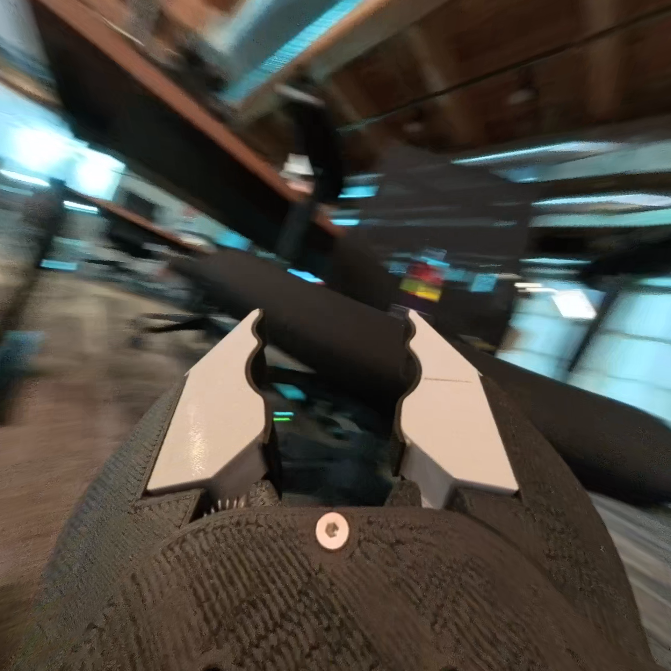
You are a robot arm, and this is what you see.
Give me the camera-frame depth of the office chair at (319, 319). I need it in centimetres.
About 24 centimetres.
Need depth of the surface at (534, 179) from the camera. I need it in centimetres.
About 305 centimetres.
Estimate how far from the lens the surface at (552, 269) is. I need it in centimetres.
About 450 centimetres.
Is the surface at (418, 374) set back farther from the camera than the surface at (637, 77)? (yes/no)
No.
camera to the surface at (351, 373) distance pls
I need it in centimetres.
About 23 centimetres.
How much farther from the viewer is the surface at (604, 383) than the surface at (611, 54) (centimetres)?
About 211 centimetres.
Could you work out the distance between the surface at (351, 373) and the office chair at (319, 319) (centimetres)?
About 5 centimetres.
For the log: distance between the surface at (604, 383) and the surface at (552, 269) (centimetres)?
About 188 centimetres.
